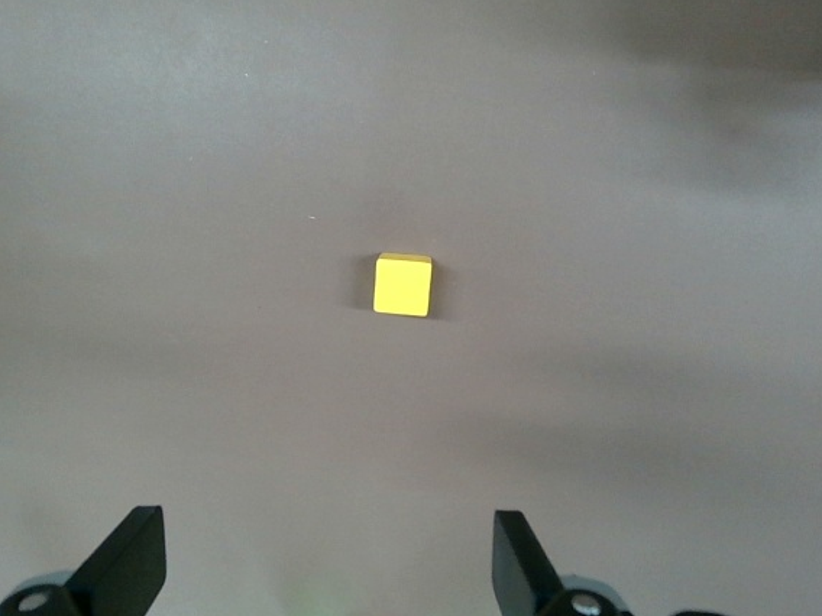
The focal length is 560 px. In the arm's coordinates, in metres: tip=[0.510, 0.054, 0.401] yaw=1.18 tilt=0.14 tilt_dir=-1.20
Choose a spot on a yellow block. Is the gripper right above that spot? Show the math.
Yellow block: pixel (404, 275)
Spot straight below the gripper: (395, 302)
Gap right in the picture ≈ 0.008 m
Gap up in the picture ≈ 0.025 m
Picture right, in the arm's axes = (cos(yaw), sin(yaw)) = (cos(1.18), sin(1.18)) = (0.381, 0.925)
Picture up, in the arm's axes = (-sin(yaw), cos(yaw)) = (-0.925, 0.381)
Move = gap right × picture right + gap up × picture up = 0.008 × (0.381, 0.925) + 0.025 × (-0.925, 0.381) = (-0.020, 0.017) m
Target = tip + move = (0.510, 0.054) + (-0.020, 0.017) = (0.490, 0.071) m
Length of the move = √((-0.020)² + 0.017²) = 0.026 m
Lined up (within 0.02 m)? 0.026 ≥ 0.02, so no
